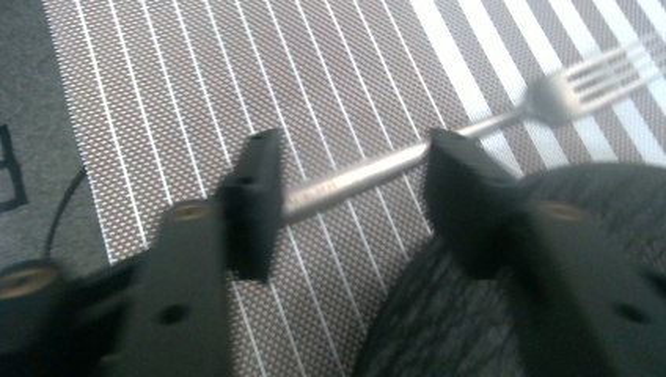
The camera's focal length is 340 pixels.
depth reading for the striped placemat at x=157, y=95:
13.9 cm
further back: the spot at pixel x=338, y=239 or the spot at pixel x=503, y=222:
the spot at pixel x=338, y=239
camera-to-metal fork at x=369, y=172 distance:
13.9 cm
estimated depth of the spot at pixel x=104, y=36:
14.3 cm
Distance (the striped placemat at x=157, y=95, the metal fork at x=369, y=172):
9.3 cm
the spot at pixel x=186, y=184 depth (from camera):
13.2 cm
depth at the spot at pixel x=324, y=296:
12.7 cm
the spot at pixel x=316, y=316 observed depth:
12.5 cm
